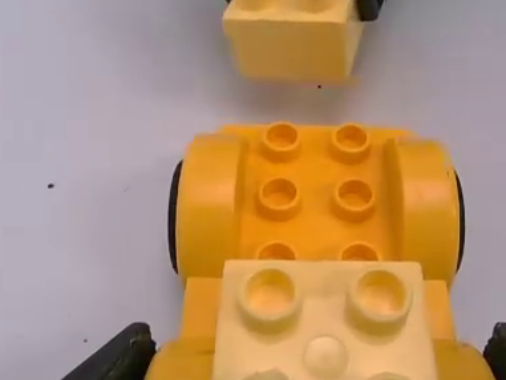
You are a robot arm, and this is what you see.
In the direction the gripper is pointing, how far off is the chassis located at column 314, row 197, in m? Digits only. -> 0.029
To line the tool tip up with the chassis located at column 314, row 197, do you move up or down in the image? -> up
